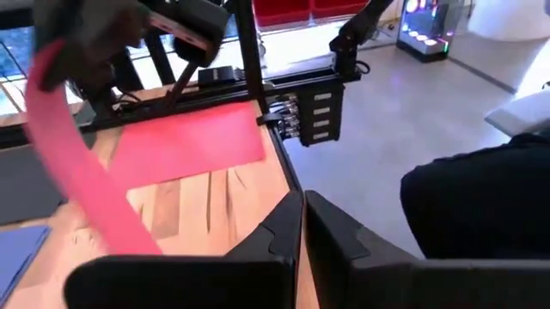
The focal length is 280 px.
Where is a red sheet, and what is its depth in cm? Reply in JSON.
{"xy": [178, 146], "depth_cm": 60.1}
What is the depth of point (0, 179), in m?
0.565
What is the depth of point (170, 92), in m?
0.691
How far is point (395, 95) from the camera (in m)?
2.029
